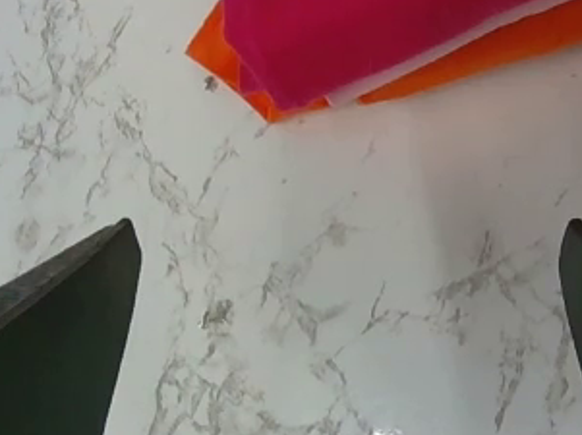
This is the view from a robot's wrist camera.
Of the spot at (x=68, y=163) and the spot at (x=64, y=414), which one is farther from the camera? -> the spot at (x=68, y=163)
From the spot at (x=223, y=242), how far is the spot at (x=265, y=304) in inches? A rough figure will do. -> 1 inch
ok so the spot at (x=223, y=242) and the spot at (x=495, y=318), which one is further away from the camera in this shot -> the spot at (x=223, y=242)
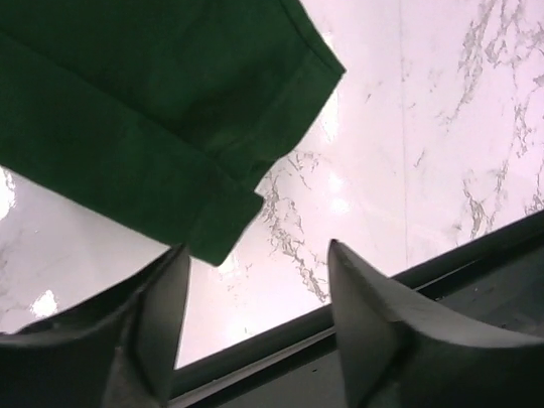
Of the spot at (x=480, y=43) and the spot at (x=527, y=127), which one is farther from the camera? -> the spot at (x=527, y=127)
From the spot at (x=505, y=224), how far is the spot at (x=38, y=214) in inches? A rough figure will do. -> 13 inches
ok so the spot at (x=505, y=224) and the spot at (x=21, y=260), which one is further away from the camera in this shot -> the spot at (x=505, y=224)
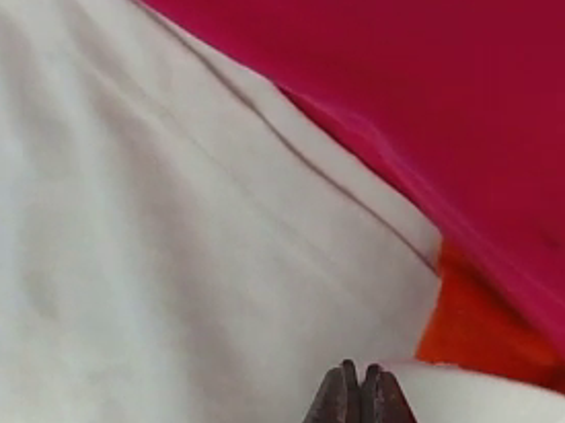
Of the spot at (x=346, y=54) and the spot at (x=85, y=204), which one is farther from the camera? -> the spot at (x=85, y=204)
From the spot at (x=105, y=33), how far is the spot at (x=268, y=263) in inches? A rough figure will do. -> 3 inches
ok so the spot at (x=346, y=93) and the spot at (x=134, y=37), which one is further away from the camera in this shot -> the spot at (x=134, y=37)
